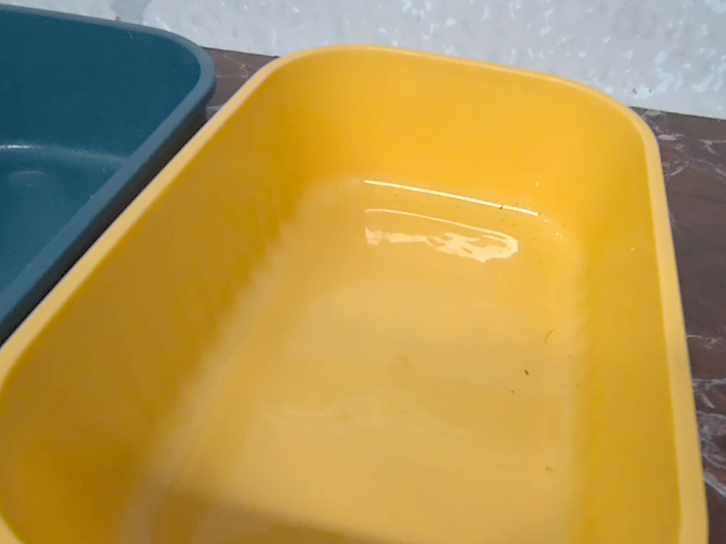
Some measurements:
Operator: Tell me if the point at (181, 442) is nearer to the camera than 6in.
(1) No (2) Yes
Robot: 1
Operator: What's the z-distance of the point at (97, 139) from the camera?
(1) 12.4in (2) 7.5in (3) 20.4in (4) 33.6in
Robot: 1
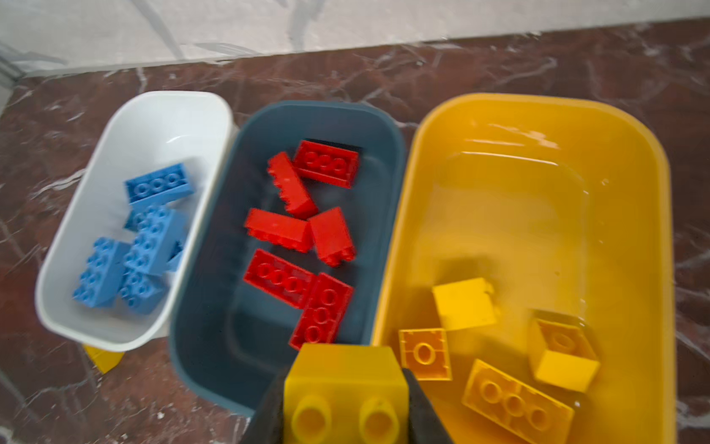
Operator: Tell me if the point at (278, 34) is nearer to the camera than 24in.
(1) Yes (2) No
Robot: 1
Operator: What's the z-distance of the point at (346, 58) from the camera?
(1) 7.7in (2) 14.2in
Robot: 2
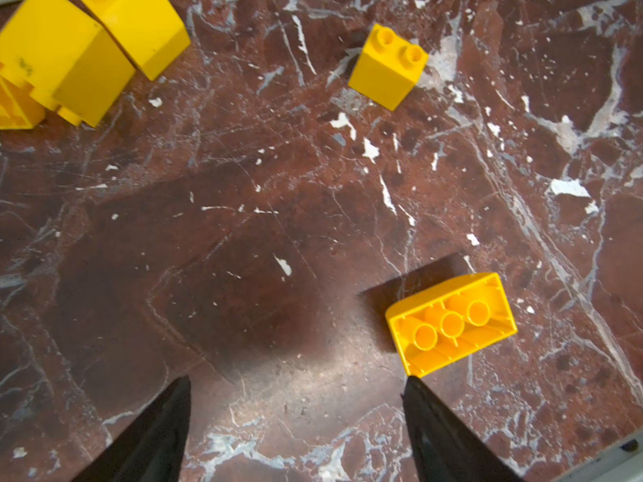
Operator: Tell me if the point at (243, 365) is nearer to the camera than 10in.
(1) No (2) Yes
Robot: 2
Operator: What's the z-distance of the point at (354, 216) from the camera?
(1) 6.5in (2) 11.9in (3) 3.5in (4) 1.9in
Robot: 1
